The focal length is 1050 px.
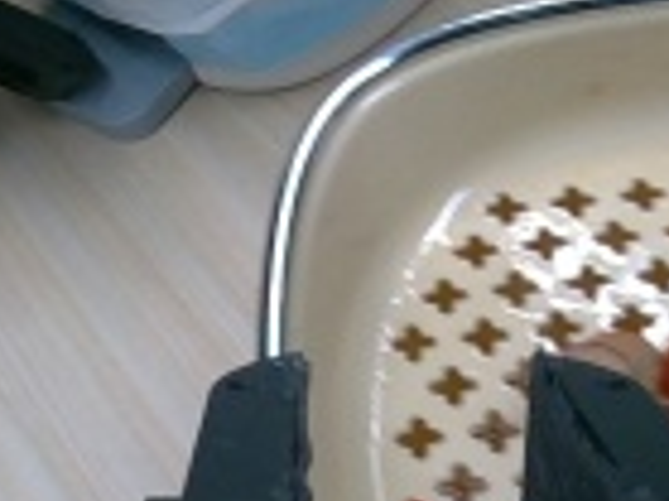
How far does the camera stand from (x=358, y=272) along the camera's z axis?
0.608 feet

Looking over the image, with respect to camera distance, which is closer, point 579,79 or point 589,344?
point 589,344

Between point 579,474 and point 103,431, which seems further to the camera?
point 103,431

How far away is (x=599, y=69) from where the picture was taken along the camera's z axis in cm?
19.7

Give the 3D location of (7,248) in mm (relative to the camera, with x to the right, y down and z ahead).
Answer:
(-109, 0, 349)

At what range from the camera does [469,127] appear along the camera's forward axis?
0.644 feet

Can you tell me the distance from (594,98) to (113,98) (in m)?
0.211

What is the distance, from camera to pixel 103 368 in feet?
1.030

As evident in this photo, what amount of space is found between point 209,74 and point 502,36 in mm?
187

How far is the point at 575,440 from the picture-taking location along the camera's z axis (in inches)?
3.49

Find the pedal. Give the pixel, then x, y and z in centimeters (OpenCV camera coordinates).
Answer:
(137, 84), at (-6.8, -5.6, 36.7)

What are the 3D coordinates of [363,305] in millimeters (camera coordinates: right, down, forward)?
(5, 10, 185)

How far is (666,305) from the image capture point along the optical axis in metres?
0.180

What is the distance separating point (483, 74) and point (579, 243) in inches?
1.37

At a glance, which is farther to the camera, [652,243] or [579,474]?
[652,243]

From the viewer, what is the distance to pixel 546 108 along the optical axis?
0.654ft

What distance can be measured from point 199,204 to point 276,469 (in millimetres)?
271

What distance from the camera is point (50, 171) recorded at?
1.207ft
